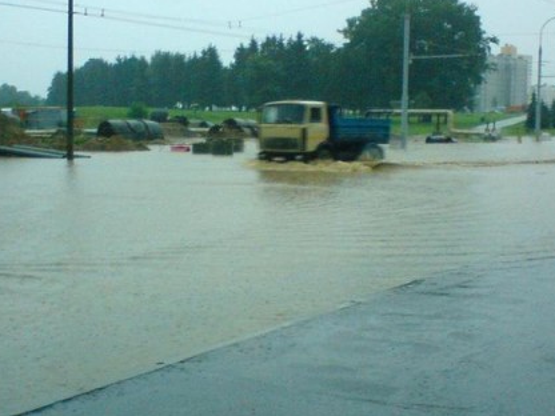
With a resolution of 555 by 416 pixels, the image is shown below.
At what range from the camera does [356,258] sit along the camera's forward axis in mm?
13489

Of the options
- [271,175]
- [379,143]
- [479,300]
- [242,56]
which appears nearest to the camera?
[479,300]

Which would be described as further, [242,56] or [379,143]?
[242,56]

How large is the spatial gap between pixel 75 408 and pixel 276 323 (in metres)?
3.16

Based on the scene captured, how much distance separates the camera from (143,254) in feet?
45.0

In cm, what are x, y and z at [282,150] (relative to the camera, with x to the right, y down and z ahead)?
(17, -214, 3559)

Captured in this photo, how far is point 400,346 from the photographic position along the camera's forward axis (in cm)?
812

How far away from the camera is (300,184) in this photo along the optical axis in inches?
1062

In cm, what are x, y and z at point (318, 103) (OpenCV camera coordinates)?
(151, -389, 3594)

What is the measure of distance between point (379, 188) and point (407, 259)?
12603 millimetres

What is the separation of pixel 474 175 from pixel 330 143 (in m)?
5.64

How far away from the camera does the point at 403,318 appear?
30.4 ft

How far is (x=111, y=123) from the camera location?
60587 millimetres

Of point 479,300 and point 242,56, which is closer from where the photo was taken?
point 479,300

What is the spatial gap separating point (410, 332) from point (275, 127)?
27387mm

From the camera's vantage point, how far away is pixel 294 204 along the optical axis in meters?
21.1

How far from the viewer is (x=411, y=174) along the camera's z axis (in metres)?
33.1

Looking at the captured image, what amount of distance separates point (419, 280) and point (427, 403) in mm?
5125

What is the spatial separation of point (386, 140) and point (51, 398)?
3300 centimetres

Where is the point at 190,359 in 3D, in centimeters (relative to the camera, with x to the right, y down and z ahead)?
(-69, 120, 760)

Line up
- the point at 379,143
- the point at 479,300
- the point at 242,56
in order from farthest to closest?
the point at 242,56
the point at 379,143
the point at 479,300

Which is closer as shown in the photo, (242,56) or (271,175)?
(271,175)

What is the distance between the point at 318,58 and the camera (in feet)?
263
